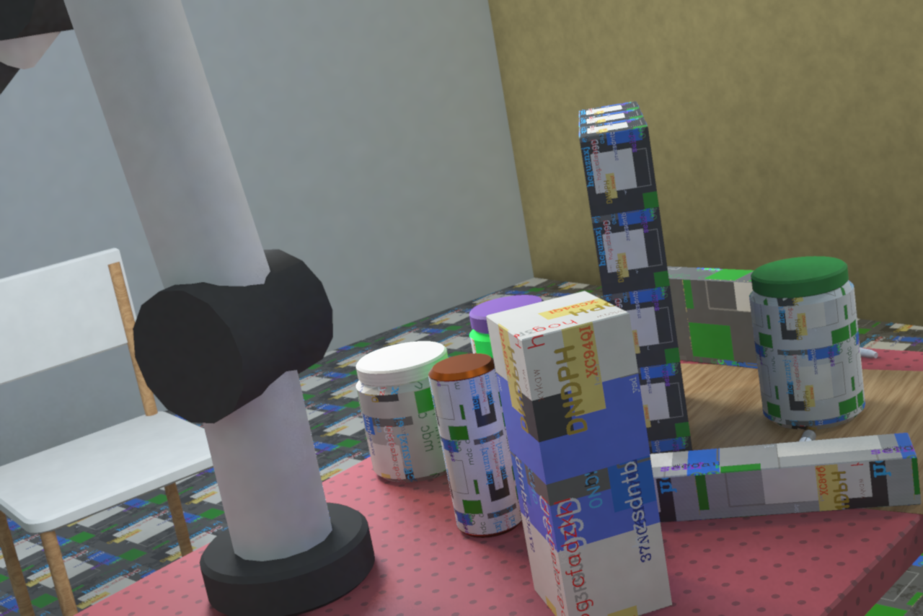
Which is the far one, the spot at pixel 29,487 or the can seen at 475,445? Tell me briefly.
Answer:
The spot at pixel 29,487, by depth.
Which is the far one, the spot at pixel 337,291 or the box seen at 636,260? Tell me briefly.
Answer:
The spot at pixel 337,291, by depth.
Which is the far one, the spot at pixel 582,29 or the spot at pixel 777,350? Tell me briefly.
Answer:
The spot at pixel 582,29, by depth.
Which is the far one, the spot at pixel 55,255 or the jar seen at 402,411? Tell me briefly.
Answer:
The spot at pixel 55,255, by depth.
